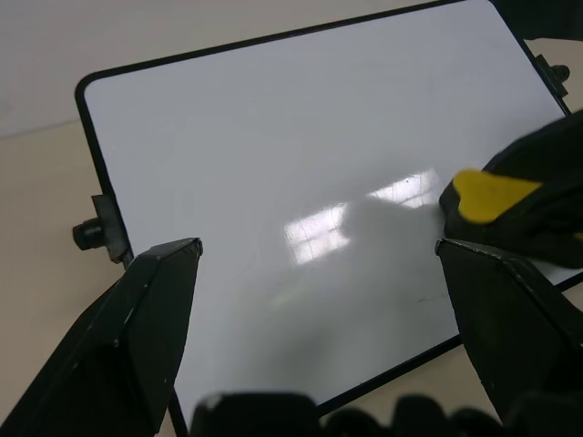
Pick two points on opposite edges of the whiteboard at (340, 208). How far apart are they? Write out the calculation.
True size ~ 19.4 cm
Edge pixels: (306, 34), (373, 376)
Apparent size = sqrt((373 - 306)**2 + (376 - 34)**2) = 349 px
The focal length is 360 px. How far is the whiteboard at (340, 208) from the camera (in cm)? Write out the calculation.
Distance = focal length * true size / apparent size = 360 * 19.4 / 349 = 20.0 cm
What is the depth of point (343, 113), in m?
0.20
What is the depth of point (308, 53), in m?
0.21
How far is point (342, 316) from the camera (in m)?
0.17
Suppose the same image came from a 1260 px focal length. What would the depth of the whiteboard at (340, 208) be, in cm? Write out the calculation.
Distance = focal length * true size / apparent size = 1260 * 19.4 / 349 = 70.0 cm
